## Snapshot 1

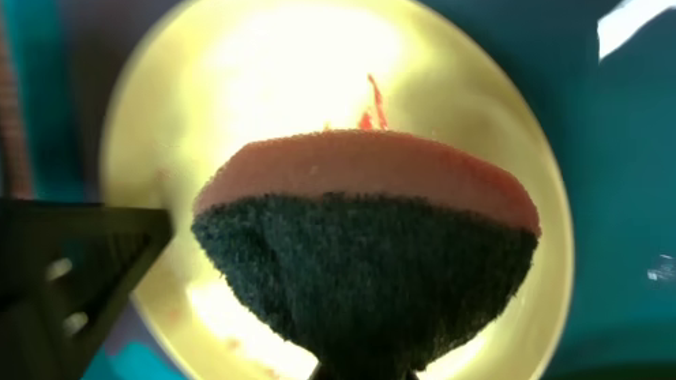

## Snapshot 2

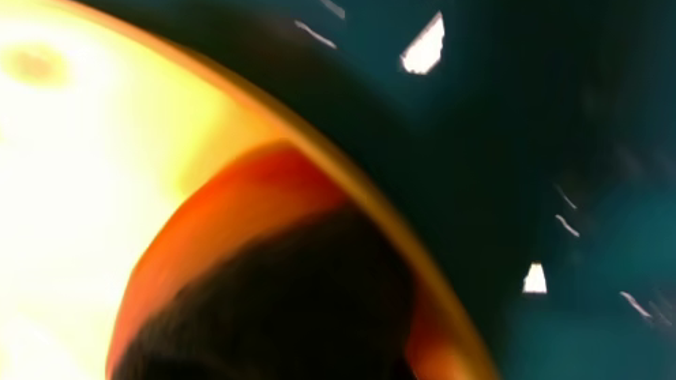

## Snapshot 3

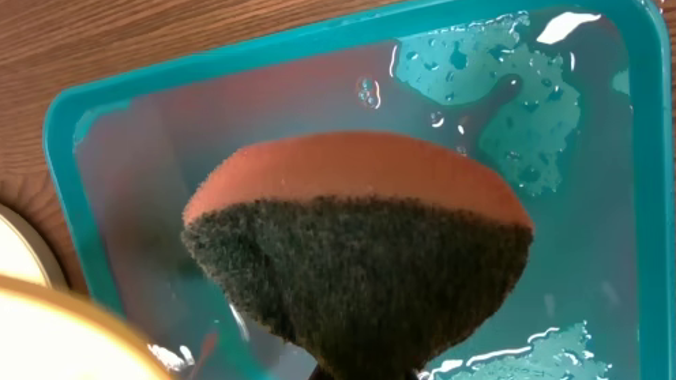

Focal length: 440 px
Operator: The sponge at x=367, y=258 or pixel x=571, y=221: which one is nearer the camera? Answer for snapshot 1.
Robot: the sponge at x=367, y=258
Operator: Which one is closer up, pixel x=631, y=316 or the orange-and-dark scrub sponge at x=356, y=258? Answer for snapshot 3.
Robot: the orange-and-dark scrub sponge at x=356, y=258
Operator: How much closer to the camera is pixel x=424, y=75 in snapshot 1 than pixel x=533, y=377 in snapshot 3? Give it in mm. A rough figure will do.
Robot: 111 mm
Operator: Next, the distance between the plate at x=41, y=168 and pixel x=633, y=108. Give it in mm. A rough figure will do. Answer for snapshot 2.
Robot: 131 mm
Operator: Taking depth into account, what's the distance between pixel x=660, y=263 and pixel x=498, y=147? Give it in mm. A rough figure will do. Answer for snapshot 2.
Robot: 37 mm
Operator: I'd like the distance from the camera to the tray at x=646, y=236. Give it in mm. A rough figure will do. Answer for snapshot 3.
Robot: 223 mm
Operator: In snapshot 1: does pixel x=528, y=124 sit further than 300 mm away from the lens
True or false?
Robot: false
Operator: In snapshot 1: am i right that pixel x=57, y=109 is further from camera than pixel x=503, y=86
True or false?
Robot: true
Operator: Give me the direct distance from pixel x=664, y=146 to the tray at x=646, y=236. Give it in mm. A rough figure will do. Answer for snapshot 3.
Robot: 49 mm
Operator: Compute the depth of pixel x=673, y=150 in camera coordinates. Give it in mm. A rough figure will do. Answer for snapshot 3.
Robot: 212 mm
